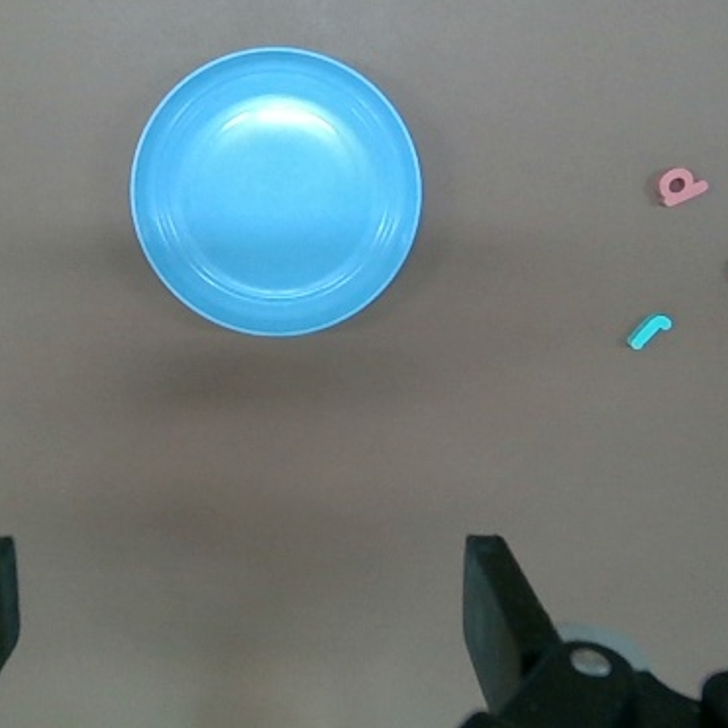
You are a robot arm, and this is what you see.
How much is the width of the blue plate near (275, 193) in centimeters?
Roughly 20.0 cm.

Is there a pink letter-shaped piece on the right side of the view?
Yes, there is.

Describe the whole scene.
A shiny blue plate sits on a plain grey-brown surface toward the upper left. Over on the right are two small letter-shaped pieces, one pink and one turquoise. Dark gripper parts reach in along the bottom of the view.

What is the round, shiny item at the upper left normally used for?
Serving or holding food.

